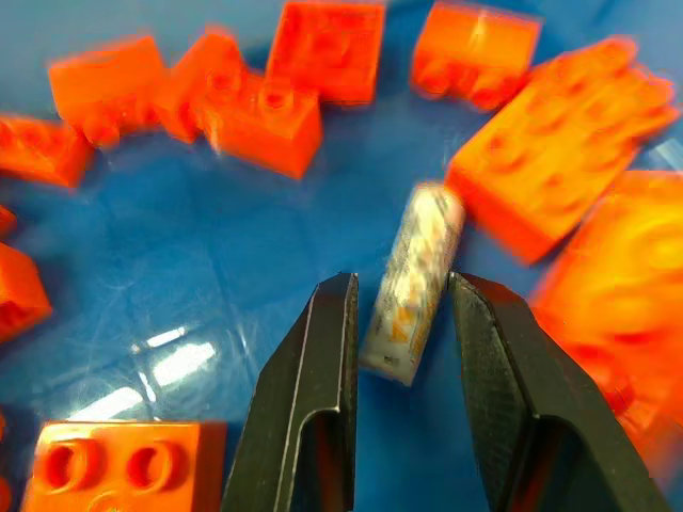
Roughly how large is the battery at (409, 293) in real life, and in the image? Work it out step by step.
Actual size ≈ 5.1 cm
Opposite edges: (383, 374), (444, 187)
Size in pixels = √((444 − 383)² + (374 − 187)²) = 197 px
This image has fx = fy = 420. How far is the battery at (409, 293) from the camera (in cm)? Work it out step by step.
Distance = focal length × actual size ÷ size in pixels = 420 × 5.1 ÷ 197 = 10.9 cm
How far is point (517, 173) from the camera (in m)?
0.11
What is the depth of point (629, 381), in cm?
8.2
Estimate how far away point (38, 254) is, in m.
0.12
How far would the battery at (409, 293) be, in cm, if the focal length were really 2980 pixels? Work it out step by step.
Distance = focal length × actual size ÷ size in pixels = 2980 × 5.1 ÷ 197 = 77.1 cm
